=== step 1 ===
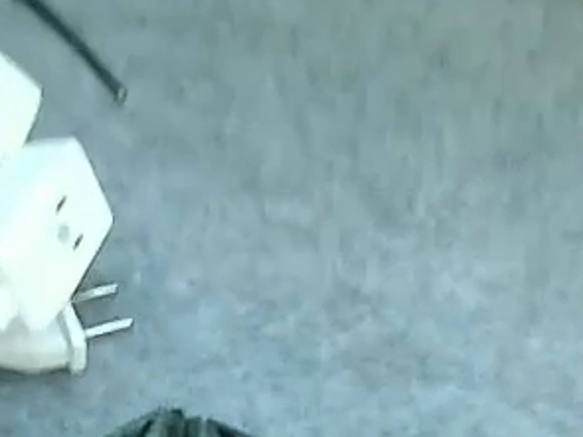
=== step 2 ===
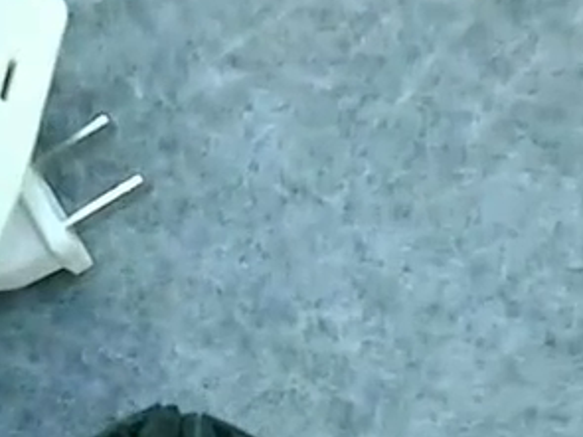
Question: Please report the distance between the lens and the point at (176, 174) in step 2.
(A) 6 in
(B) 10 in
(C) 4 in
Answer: A

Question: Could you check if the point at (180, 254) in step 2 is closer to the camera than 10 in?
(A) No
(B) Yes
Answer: B

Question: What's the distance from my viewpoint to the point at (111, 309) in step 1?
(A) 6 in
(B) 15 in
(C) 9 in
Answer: C

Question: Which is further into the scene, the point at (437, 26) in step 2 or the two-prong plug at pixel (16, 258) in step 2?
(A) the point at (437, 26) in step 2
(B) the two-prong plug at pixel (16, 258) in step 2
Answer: A

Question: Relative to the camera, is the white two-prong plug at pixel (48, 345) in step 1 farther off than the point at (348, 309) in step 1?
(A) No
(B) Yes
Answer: A

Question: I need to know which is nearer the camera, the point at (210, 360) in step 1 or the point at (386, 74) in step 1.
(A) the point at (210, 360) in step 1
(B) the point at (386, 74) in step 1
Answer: A

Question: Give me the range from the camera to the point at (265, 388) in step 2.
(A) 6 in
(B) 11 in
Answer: A

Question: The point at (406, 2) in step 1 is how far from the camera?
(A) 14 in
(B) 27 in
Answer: A

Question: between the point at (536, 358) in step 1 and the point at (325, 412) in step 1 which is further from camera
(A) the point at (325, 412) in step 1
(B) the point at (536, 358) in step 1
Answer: B

